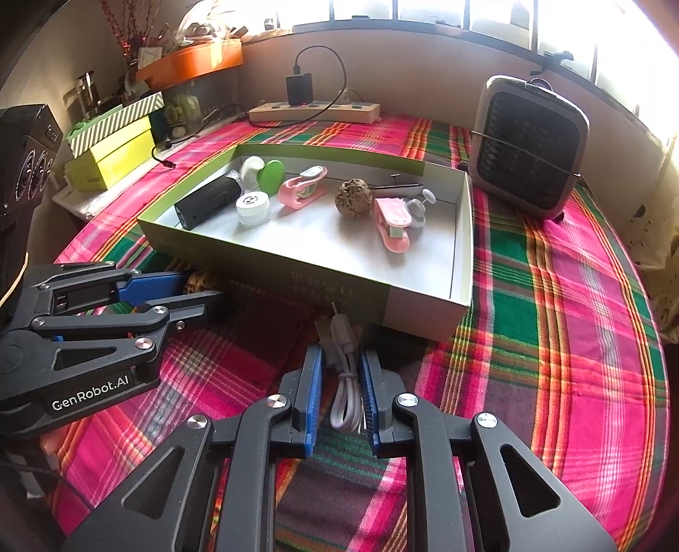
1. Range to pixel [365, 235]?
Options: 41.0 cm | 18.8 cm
18.8 cm
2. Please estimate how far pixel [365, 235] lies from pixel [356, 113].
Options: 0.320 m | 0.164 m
0.320 m
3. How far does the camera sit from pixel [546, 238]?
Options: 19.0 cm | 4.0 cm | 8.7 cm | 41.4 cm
19.0 cm
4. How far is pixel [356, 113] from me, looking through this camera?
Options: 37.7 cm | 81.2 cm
37.7 cm
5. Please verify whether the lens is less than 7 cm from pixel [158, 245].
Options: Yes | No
No
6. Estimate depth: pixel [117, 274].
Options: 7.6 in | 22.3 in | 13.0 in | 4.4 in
4.4 in
